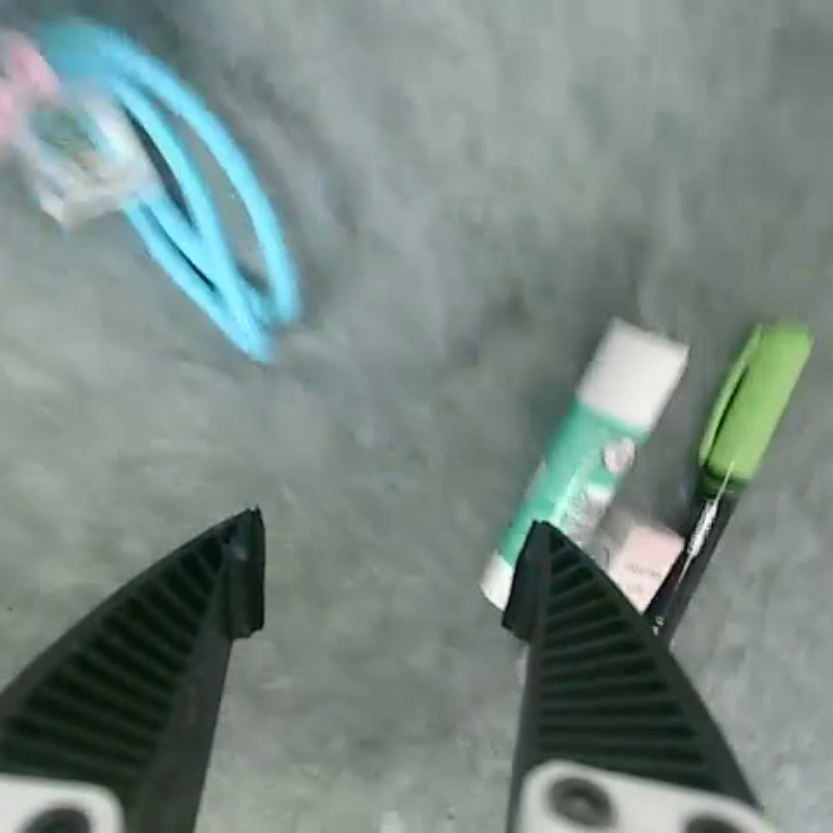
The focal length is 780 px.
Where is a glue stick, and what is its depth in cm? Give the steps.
Position in the image: (632, 377)
Edges: (547, 453), (615, 488)
Size in pixels = √((615 − 547)² + (488 − 453)²) = 76 px
Real size ≈ 1.9 cm
Depth = focal length × real size / size in pixels = 780 × 1.9 / 76 = 19.5 cm
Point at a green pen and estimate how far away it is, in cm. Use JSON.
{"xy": [759, 386], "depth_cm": 21.2}
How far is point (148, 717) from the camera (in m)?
0.09
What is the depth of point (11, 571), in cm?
21.9
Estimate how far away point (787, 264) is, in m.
0.21
